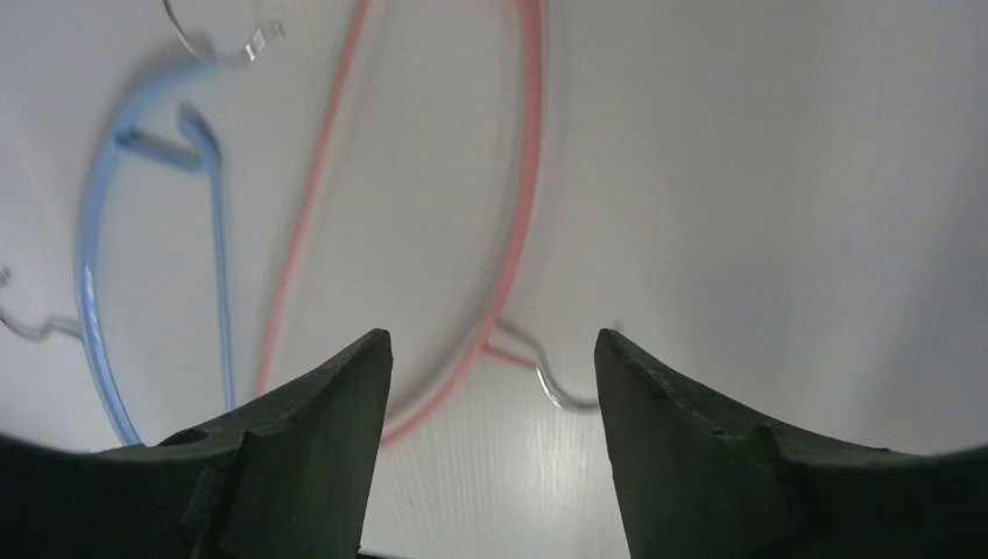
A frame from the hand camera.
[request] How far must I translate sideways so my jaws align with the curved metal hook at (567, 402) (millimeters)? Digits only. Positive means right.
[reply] +42
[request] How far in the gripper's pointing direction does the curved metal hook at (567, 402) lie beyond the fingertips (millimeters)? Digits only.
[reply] 45
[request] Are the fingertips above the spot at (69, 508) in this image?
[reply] yes
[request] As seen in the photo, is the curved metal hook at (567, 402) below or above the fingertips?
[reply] below
